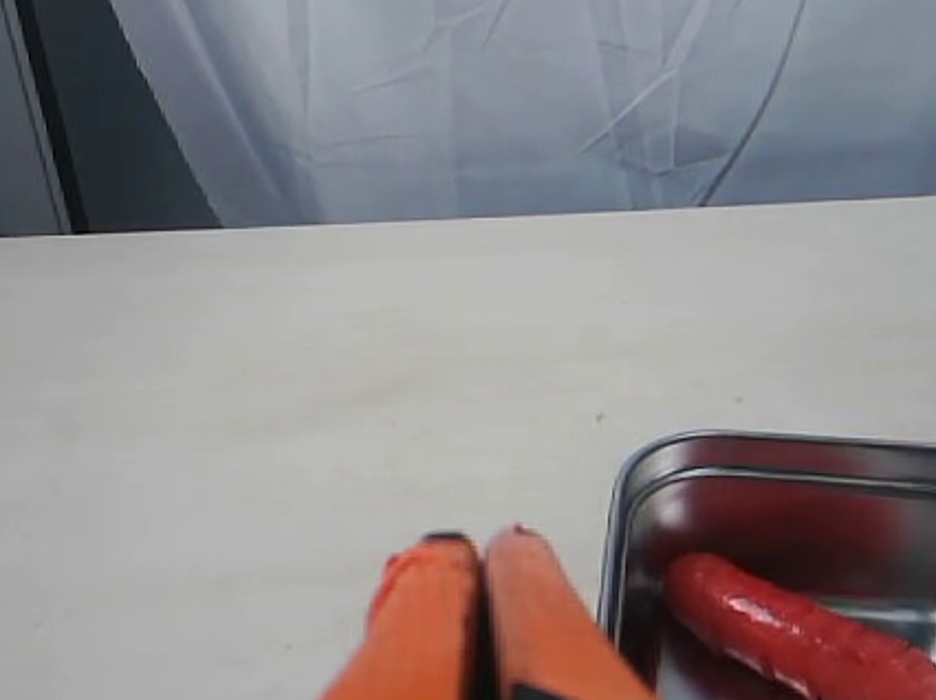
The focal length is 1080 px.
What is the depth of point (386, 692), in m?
0.08
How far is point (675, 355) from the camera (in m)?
0.54
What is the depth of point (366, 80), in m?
0.74
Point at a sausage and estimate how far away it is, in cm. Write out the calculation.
Pixel: (851, 668)
Endpoints: (792, 687), (826, 611)
Span in pixels = √((826 - 792)² + (687 - 611)²) = 83 px
True span ≈ 2.6 cm
Distance from the camera = focal length · true span / span in pixels = 1080 · 2.6 / 83 = 33.8 cm
